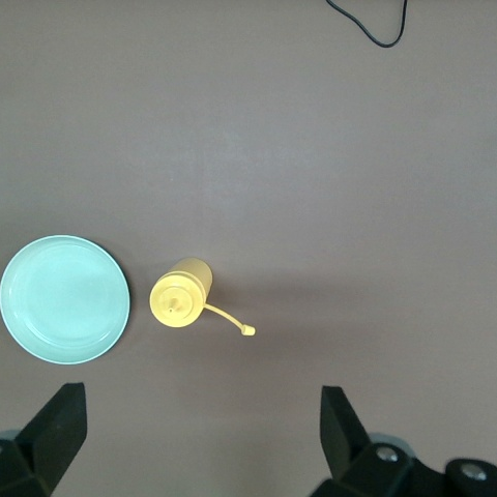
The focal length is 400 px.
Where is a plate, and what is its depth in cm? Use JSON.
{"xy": [63, 294], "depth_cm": 61.8}
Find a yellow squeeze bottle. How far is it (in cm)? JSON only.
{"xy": [179, 294], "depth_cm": 44.9}
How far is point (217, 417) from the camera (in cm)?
64.3
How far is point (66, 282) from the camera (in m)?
0.62
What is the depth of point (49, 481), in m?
0.12
